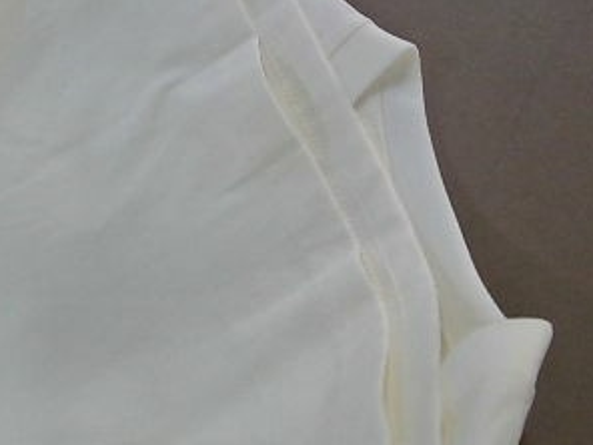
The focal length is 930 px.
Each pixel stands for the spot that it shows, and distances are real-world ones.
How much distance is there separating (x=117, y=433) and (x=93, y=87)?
0.450 feet

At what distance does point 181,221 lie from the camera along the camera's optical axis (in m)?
0.35

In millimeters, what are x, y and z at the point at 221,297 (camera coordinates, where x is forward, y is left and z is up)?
(329, 26, -26)

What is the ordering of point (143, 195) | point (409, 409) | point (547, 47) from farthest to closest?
point (143, 195)
point (547, 47)
point (409, 409)

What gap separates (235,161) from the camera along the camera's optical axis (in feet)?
1.13

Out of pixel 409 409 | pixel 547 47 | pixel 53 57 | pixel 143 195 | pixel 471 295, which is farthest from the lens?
pixel 53 57

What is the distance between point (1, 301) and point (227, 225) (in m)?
0.09

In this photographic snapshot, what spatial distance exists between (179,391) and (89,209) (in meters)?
0.09

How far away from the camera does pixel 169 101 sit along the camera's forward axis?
36.3cm

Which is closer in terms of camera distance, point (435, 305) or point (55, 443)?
point (435, 305)

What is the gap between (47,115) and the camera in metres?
0.38

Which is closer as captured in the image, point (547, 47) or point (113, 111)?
point (547, 47)

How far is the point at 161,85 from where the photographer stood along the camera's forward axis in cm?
36.6

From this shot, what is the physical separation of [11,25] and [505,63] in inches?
8.07

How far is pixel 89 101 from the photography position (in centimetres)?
37.4

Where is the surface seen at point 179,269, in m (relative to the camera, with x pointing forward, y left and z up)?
(0.342, 0.042, -0.017)

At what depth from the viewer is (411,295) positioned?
28.9cm

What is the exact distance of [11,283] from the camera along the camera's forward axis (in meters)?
0.36

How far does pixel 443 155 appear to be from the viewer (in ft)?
1.08

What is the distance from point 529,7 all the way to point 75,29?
18.3cm

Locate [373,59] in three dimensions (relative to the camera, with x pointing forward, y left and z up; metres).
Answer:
(0.342, -0.029, 0.061)

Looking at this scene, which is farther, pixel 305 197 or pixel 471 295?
pixel 305 197
